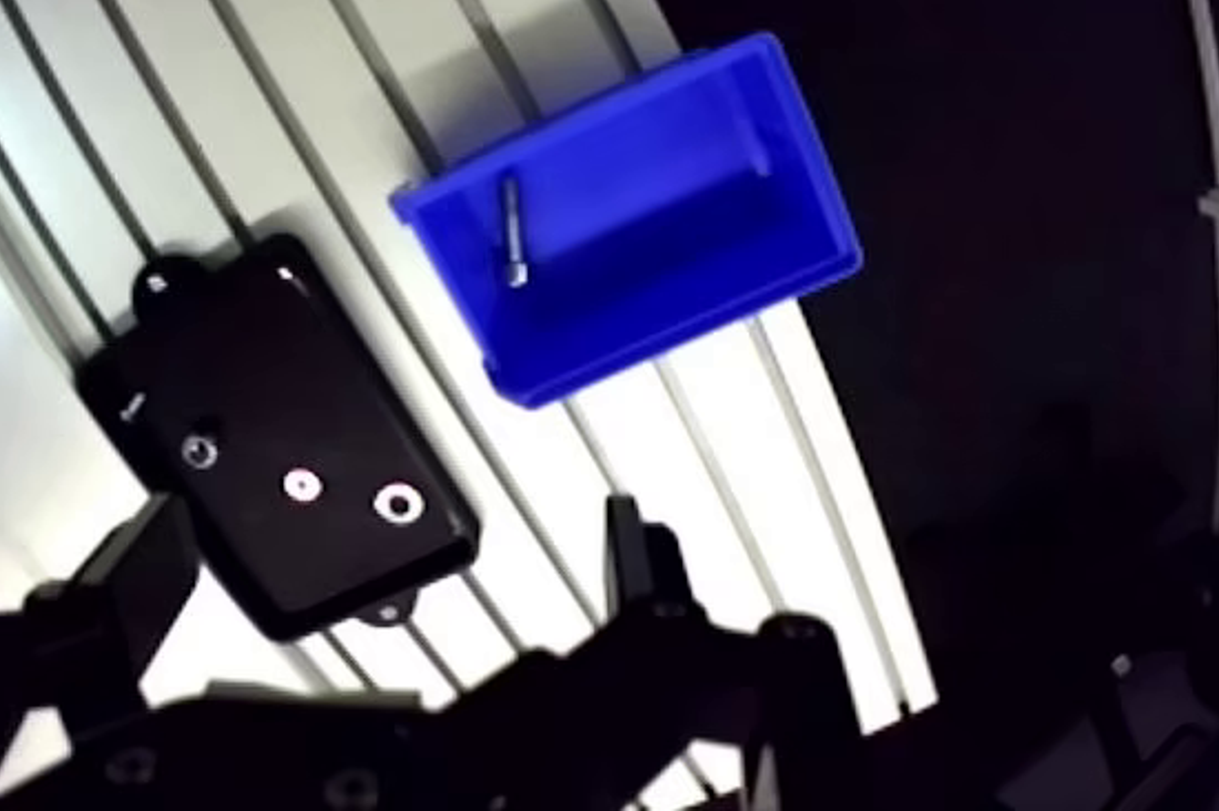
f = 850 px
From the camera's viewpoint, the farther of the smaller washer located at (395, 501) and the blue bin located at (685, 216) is the smaller washer.
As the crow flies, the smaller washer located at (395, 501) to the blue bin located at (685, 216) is 21.0 cm.
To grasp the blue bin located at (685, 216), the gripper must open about 10.2 cm.
